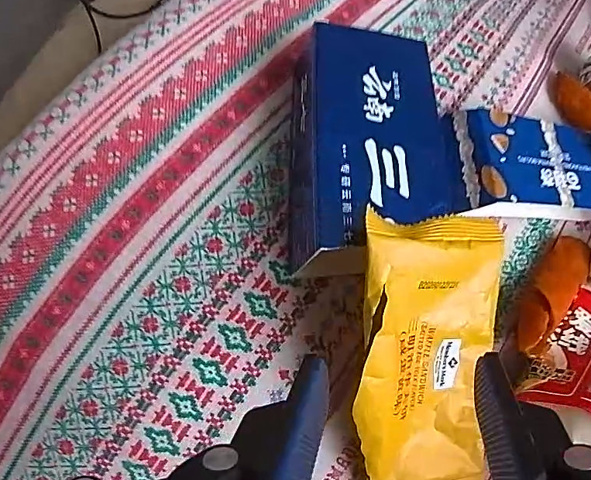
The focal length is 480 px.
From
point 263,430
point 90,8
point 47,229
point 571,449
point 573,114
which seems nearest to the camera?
point 571,449

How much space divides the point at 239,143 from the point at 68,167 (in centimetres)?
8.3

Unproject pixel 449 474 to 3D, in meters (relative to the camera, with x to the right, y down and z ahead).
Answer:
(0.063, 0.103, 0.182)

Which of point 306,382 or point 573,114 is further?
point 573,114

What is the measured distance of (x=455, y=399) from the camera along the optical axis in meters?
0.18

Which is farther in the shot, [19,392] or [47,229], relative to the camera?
[47,229]

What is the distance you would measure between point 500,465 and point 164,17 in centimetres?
25.3

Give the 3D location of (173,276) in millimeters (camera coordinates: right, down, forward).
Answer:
(-53, 15, 200)

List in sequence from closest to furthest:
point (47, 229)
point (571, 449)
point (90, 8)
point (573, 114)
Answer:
point (571, 449)
point (47, 229)
point (573, 114)
point (90, 8)

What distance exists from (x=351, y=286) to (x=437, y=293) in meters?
0.05

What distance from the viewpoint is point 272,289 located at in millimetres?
207

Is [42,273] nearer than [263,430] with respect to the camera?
No

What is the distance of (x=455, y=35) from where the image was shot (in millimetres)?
269

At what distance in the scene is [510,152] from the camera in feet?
0.74

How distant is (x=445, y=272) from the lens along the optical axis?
17.0 cm

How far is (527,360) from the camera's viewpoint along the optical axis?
0.20m

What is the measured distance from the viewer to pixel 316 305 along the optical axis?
0.680 ft

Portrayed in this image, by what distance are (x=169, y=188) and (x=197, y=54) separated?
0.07m

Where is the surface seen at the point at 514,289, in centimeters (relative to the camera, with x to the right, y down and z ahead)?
(11.2, 2.6, 22.6)

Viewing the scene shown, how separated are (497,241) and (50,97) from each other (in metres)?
0.50

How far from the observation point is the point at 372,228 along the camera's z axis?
0.16 m

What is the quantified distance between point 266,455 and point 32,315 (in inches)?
5.87

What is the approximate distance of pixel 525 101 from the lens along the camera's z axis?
0.861ft
